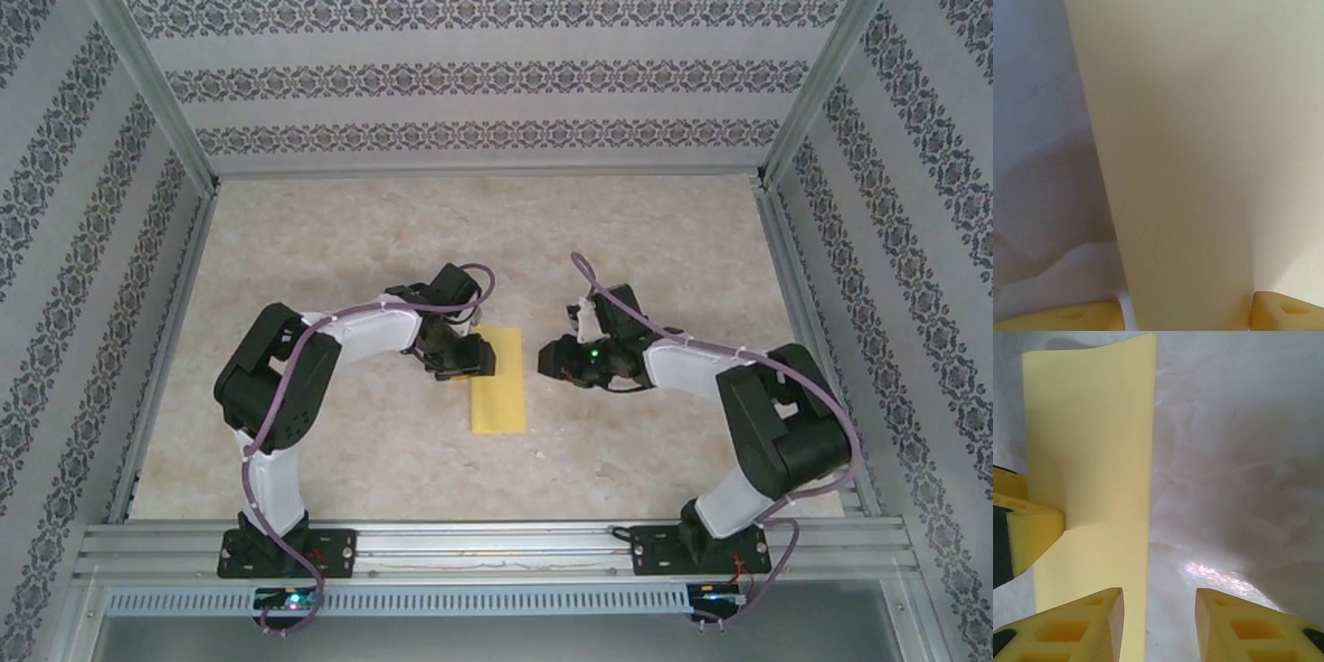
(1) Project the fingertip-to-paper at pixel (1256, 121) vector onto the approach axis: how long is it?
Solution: 1.0 cm
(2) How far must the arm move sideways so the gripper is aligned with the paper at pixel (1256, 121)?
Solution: right 1.7 cm
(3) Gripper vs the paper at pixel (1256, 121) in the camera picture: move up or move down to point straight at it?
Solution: up
